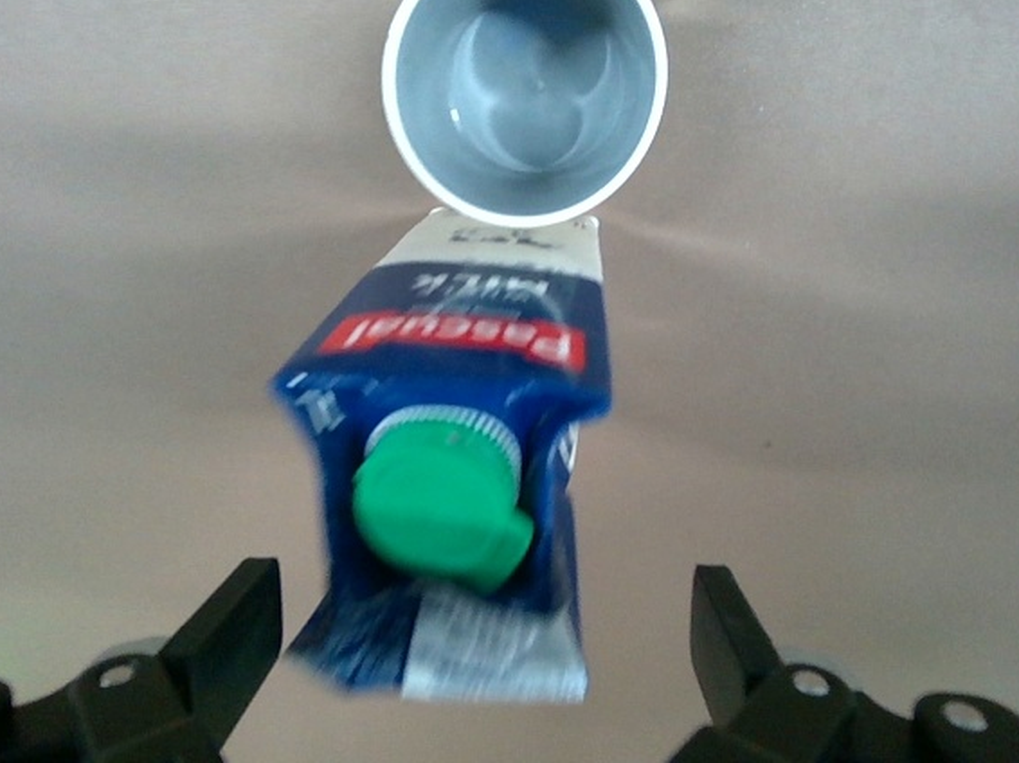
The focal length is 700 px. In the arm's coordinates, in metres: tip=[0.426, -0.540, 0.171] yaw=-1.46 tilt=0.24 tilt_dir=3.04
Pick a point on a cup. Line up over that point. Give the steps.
Cup: pixel (523, 60)
Spot straight below the gripper: (527, 356)
Gap right in the picture: about 0.001 m
Gap up in the picture: about 0.129 m
Picture right, in the arm's axes = (cos(yaw), sin(yaw)) = (cos(-1.46), sin(-1.46)) = (0.111, -0.994)
Picture up, in the arm's axes = (-sin(yaw), cos(yaw)) = (0.994, 0.111)
Move = gap right * picture right + gap up * picture up = 0.001 * (0.111, -0.994) + 0.129 * (0.994, 0.111) = (0.128, 0.013) m
Goal = tip + move = (0.426, -0.540) + (0.128, 0.013) = (0.554, -0.527) m
Distance to move = sqrt(0.128^2 + 0.013^2) = 0.129 m
Lined up to begin with (within 0.02 m)? 0.129 >= 0.02, so no
